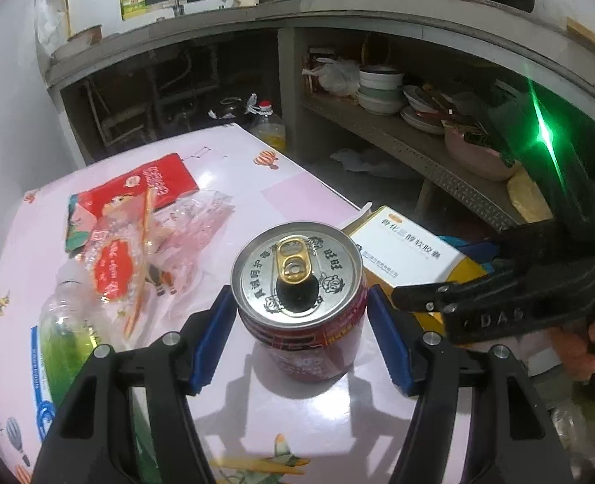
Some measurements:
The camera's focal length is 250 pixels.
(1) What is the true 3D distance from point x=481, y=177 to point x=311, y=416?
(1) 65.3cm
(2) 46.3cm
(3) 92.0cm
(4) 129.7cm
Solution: 1
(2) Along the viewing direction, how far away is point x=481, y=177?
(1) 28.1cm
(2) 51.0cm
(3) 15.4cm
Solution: 2
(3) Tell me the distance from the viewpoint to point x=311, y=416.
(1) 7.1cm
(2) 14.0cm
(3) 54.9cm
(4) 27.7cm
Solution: 2
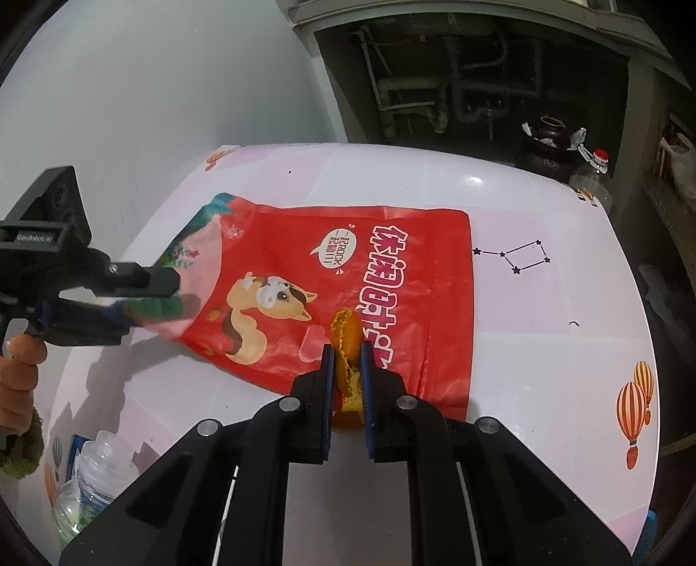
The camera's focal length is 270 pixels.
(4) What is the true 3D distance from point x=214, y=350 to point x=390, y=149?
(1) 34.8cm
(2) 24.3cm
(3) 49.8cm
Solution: 2
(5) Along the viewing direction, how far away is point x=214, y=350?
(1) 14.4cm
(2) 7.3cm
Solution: 1
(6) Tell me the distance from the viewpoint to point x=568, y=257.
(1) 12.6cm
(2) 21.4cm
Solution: 1
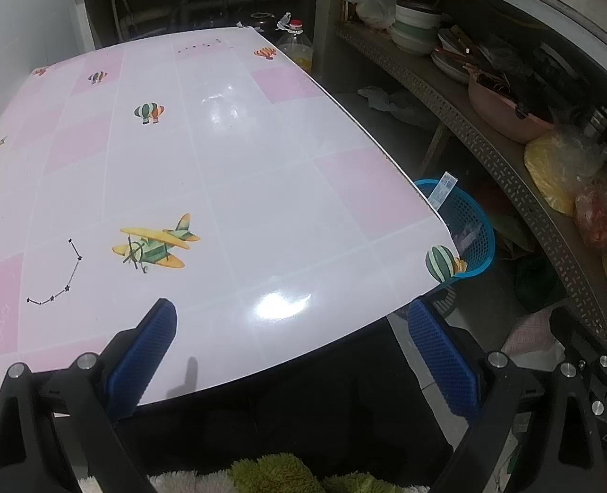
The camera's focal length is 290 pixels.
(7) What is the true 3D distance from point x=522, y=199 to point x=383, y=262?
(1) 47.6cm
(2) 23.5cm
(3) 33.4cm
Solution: 1
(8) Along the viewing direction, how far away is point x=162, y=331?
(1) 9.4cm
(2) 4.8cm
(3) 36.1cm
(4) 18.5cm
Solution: 1
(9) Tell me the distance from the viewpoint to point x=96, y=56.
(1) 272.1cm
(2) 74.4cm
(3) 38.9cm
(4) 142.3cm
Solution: 3
